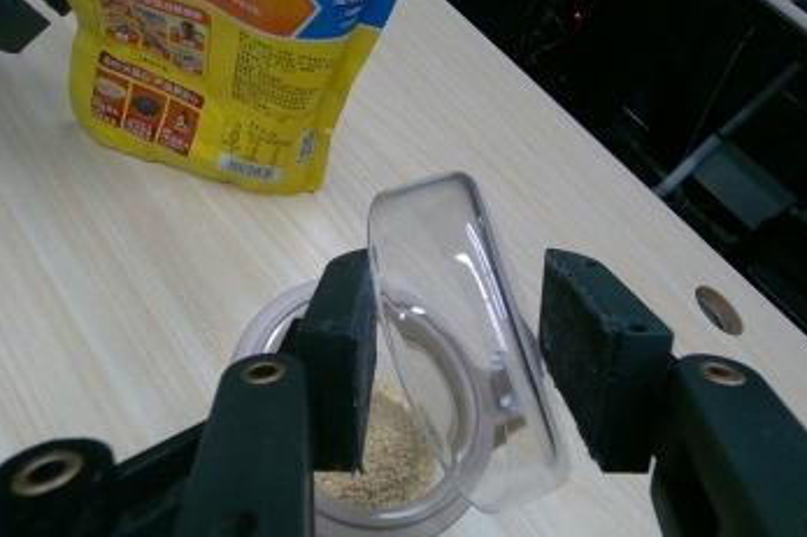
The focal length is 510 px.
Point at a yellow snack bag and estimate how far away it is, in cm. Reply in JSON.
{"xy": [215, 61], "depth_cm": 23.9}
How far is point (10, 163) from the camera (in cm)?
24.3
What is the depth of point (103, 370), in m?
0.205
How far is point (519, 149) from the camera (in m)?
0.455
